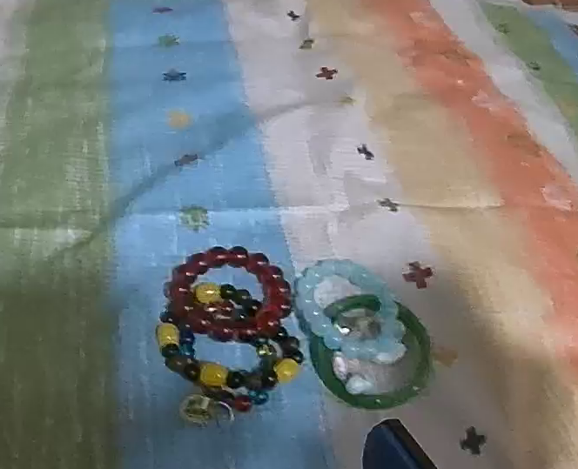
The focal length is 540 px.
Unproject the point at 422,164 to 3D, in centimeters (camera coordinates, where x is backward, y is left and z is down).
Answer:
(-42.9, -11.1, -5.8)

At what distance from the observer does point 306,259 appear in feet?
1.131

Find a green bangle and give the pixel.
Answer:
(378, 365)

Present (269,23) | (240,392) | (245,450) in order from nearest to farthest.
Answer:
(245,450) < (240,392) < (269,23)

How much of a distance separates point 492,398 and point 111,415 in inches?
8.83

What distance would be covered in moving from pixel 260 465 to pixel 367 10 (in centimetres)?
53.5

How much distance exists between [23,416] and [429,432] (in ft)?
0.731

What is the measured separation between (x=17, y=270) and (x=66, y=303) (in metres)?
0.041

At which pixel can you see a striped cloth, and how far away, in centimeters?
(441, 122), 47.9 centimeters

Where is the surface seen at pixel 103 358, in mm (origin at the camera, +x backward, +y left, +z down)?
(-274, 100, 68)

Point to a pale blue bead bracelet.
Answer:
(346, 304)

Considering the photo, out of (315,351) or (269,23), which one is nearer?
(315,351)

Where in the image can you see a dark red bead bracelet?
(229, 291)

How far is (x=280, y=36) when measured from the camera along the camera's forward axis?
20.62 inches

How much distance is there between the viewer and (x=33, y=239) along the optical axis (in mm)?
314

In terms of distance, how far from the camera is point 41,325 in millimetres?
277

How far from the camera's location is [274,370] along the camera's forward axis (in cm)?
29.0

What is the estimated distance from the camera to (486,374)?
0.314m

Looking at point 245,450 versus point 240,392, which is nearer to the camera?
point 245,450

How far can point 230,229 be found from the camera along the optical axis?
34.9 cm

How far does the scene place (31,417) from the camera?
24.0 centimetres

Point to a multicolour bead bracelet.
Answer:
(225, 360)
